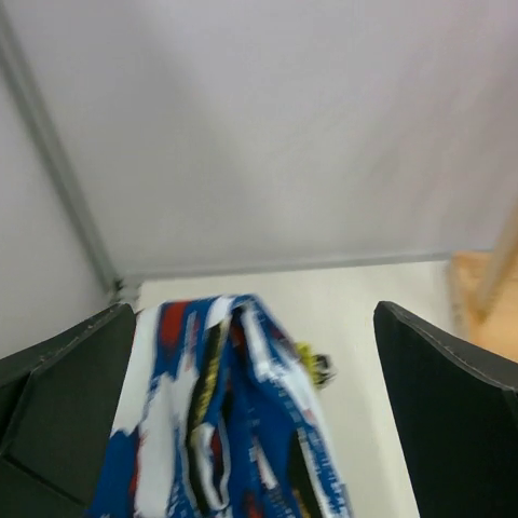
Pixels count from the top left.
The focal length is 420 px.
Prompt: Relative to where the hand is now, is the cloth @ (220, 434) left or right?
Response: Left, I think.

Prompt: What advance is still needed to bring the fingertips level with the cloth @ (220, 434), in cm?
Response: About 2.5 centimeters along the axis.

